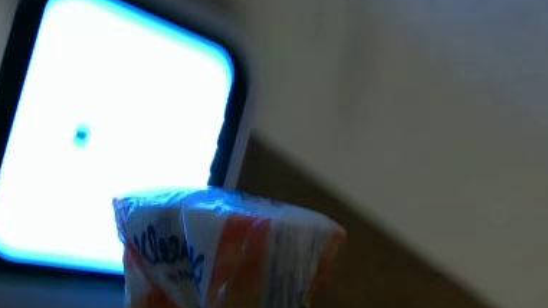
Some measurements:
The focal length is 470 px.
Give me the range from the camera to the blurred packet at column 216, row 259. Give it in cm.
8.0 centimeters
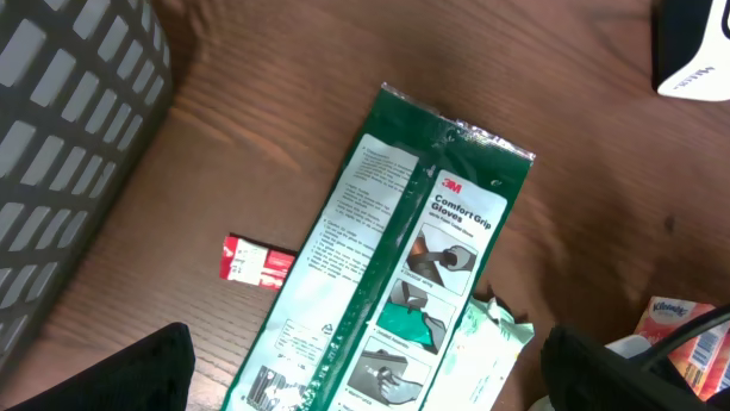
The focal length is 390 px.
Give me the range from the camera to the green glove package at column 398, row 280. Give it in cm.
29.2 centimeters
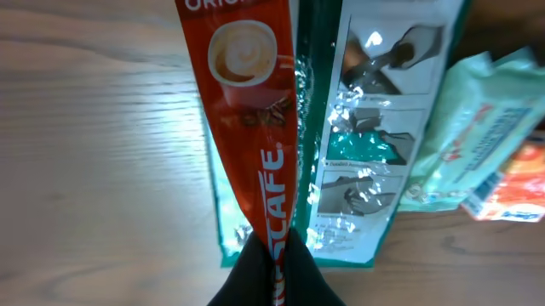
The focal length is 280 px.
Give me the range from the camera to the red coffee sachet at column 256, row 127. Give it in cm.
7.5 centimeters
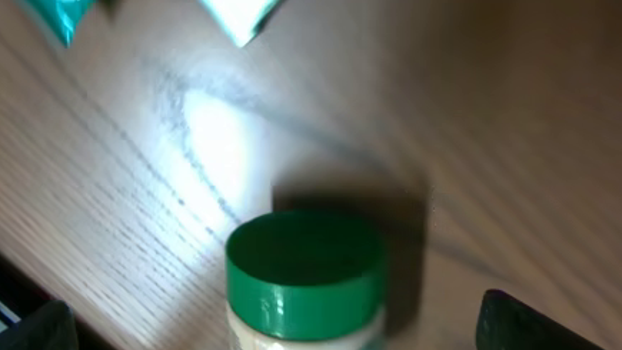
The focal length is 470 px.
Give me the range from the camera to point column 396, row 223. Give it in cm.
22.1 centimeters
